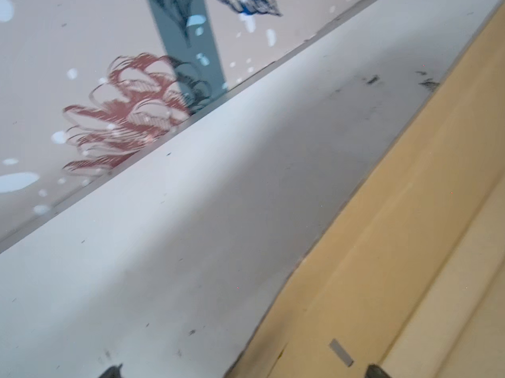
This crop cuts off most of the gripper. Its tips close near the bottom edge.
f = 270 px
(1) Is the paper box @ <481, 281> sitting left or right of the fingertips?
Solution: Right
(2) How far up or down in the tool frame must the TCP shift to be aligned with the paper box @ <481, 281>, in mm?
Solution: Down 96 millimetres
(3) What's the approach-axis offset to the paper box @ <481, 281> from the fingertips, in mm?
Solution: ~173 millimetres
